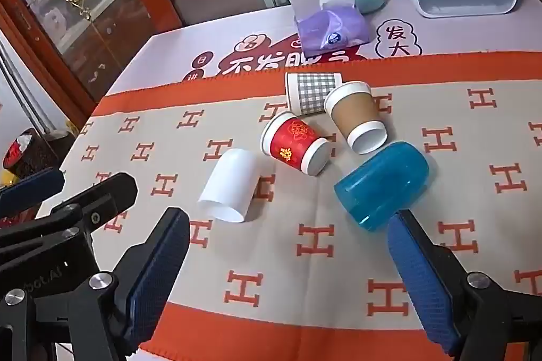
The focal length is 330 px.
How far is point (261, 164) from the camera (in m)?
0.515
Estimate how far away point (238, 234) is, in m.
0.441
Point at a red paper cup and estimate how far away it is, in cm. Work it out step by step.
Location: (294, 143)
Edges: (267, 125), (325, 164)
Size in pixels = sqrt((325 - 267)^2 + (164 - 125)^2) = 70 px
True size: about 9.9 cm
Depth = focal length * true size / size in pixels = 330 * 9.9 / 70 = 46.7 cm
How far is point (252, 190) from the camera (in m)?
0.456
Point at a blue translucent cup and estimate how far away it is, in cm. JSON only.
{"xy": [382, 186], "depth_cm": 39.0}
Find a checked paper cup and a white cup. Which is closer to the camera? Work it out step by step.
Checked paper cup: at (312, 93), depth: about 51.2 cm
White cup: at (229, 187), depth: about 43.2 cm
Comparison: 43.2 < 51.2
Answer: white cup
